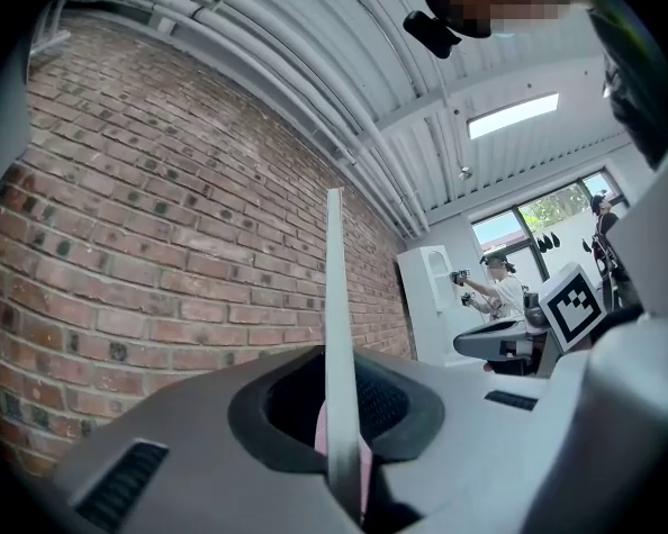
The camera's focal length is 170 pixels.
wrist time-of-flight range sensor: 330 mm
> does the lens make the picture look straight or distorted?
distorted, like a fisheye lens
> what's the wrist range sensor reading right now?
the wrist range sensor reads 330 mm.
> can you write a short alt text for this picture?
a wide-angle view past a grey gripper-like device in a room with a brick wall, with people in the background.
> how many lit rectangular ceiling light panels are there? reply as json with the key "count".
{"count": 1}
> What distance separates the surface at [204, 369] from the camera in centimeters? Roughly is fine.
31
